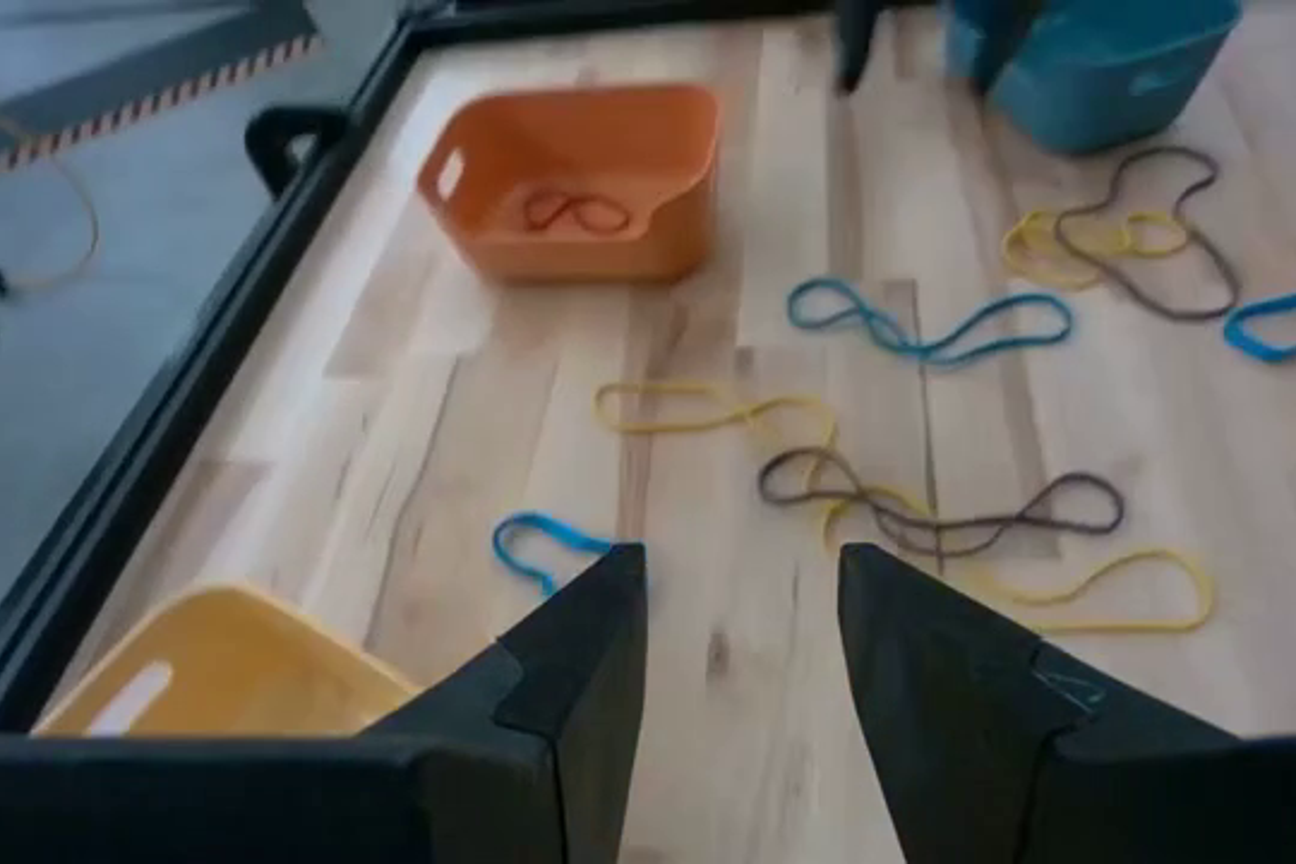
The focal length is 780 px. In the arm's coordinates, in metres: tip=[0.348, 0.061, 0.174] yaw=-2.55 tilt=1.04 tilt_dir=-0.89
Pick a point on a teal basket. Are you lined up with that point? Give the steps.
Teal basket: pixel (1102, 75)
Where the gripper would land, going straight down: (793, 854)
Offset right in the picture ≈ 0.188 m
Offset up in the picture ≈ 0.326 m
Picture right, in the arm's axes = (cos(yaw), sin(yaw)) = (cos(-2.55), sin(-2.55)) = (-0.830, -0.558)
Picture up, in the arm's axes = (-sin(yaw), cos(yaw)) = (0.558, -0.830)
Move = offset right * picture right + offset up * picture up = 0.188 * (-0.830, -0.558) + 0.326 * (0.558, -0.830) = (0.026, -0.375) m
Target = tip + move = (0.348, 0.061) + (0.026, -0.375) = (0.374, -0.314) m
Distance to move = sqrt(0.026^2 + (-0.375)^2) = 0.376 m
Lined up (within 0.02 m)? 0.376 >= 0.02, so no
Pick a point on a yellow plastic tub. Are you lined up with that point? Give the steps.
Yellow plastic tub: pixel (226, 668)
Where the gripper would land, going straight down: (793, 854)
Offset right in the picture ≈ -0.201 m
Offset up in the picture ≈ 0.061 m
Picture right, in the arm's axes = (cos(yaw), sin(yaw)) = (cos(-2.55), sin(-2.55)) = (-0.830, -0.558)
Picture up, in the arm's axes = (-sin(yaw), cos(yaw)) = (0.558, -0.830)
Move = offset right * picture right + offset up * picture up = -0.201 * (-0.830, -0.558) + 0.061 * (0.558, -0.830) = (0.201, 0.062) m
Target = tip + move = (0.348, 0.061) + (0.201, 0.062) = (0.549, 0.123) m
Distance to move = sqrt(0.201^2 + 0.062^2) = 0.210 m
Lined up (within 0.02 m)? 0.210 >= 0.02, so no
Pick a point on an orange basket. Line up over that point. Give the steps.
Orange basket: pixel (567, 171)
Where the gripper would land, going straight down: (793, 854)
Offset right in the picture ≈ -0.097 m
Offset up in the picture ≈ 0.366 m
Picture right, in the arm's axes = (cos(yaw), sin(yaw)) = (cos(-2.55), sin(-2.55)) = (-0.830, -0.558)
Picture up, in the arm's axes = (-sin(yaw), cos(yaw)) = (0.558, -0.830)
Move = offset right * picture right + offset up * picture up = -0.097 * (-0.830, -0.558) + 0.366 * (0.558, -0.830) = (0.285, -0.250) m
Target = tip + move = (0.348, 0.061) + (0.285, -0.250) = (0.633, -0.189) m
Distance to move = sqrt(0.285^2 + (-0.250)^2) = 0.379 m
Lined up before the move (within 0.02 m)? 0.379 >= 0.02, so no
